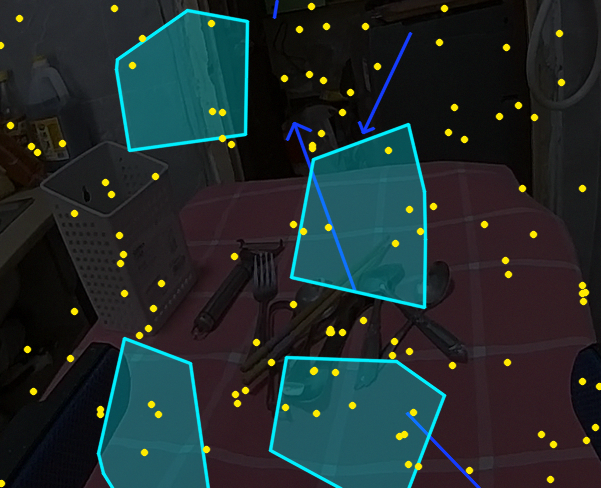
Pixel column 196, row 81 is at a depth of 40.7 in.
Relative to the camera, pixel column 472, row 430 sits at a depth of 13.0 in.
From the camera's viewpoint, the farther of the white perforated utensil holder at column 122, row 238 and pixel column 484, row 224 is pixel column 484, row 224.
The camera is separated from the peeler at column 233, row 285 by 21.4 in.
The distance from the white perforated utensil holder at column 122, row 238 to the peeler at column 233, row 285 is 5.2 in.
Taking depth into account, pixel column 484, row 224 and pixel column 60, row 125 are 33.3 in apart.
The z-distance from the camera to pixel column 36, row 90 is 38.4 in.
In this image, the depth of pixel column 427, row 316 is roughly 17.0 in.
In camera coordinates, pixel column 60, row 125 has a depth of 38.6 in.
